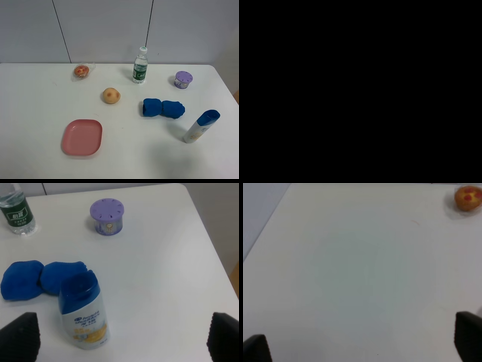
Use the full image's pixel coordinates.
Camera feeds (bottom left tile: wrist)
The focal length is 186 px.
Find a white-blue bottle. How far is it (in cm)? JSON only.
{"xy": [83, 312], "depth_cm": 26.0}
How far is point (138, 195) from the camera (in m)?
0.67
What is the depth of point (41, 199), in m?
0.66
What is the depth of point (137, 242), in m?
0.52
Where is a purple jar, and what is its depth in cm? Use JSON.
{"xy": [107, 216], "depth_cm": 50.0}
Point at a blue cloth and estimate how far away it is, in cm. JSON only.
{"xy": [41, 278], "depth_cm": 39.0}
